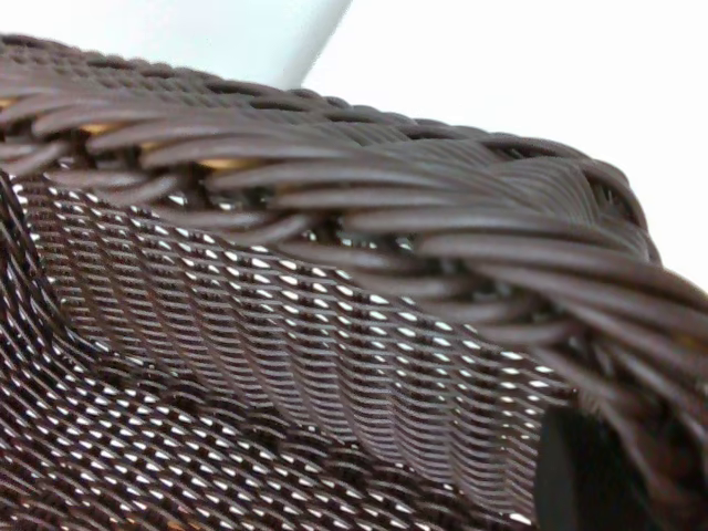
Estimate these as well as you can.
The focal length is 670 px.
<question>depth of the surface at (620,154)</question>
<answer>34.5 centimetres</answer>
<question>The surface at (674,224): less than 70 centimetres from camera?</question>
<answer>yes</answer>
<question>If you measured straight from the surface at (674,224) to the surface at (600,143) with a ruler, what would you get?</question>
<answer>5.7 centimetres</answer>
